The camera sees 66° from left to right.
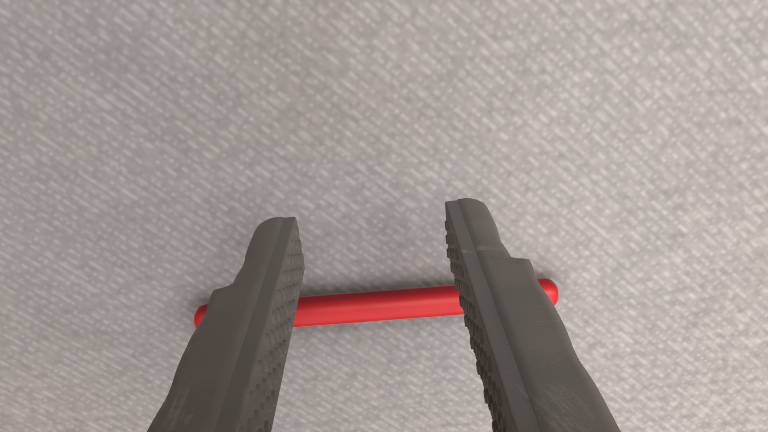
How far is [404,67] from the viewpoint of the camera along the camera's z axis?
7.23 inches

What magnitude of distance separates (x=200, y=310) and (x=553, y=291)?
0.124 metres

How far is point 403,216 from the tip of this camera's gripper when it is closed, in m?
0.038

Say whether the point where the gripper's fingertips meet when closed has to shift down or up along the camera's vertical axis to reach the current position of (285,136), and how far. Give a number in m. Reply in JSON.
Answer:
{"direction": "up", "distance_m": 0.031}

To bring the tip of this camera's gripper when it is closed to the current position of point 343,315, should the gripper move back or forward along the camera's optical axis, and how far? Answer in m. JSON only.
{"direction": "forward", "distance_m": 0.040}

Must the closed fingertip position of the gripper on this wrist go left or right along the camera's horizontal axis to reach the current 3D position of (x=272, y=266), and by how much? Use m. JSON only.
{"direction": "left", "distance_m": 0.023}

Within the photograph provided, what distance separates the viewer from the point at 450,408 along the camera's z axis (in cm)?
23.9

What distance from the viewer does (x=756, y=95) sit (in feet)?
0.624

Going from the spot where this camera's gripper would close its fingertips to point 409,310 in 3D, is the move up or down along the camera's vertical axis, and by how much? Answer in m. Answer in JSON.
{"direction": "down", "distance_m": 0.028}

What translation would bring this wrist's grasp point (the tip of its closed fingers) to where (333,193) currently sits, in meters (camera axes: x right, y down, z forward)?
(-0.014, -0.013, 0.032)

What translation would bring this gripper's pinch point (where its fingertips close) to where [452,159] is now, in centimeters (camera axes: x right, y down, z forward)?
(2.6, -2.4, 2.8)

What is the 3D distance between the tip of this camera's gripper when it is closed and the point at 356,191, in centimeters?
3.5

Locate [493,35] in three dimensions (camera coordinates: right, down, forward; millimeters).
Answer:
(33, -55, 180)

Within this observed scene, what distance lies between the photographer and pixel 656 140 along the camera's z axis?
19.5 centimetres

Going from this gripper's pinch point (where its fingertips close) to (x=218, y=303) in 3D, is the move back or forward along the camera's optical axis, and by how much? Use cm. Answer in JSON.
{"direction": "back", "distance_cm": 4.4}

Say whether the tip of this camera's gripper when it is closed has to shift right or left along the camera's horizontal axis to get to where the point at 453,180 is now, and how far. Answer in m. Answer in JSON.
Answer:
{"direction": "right", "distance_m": 0.026}

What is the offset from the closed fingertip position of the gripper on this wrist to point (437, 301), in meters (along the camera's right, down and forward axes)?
(0.022, 0.024, 0.039)

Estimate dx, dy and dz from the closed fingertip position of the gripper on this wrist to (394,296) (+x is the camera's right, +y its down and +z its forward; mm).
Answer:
(7, 23, 41)
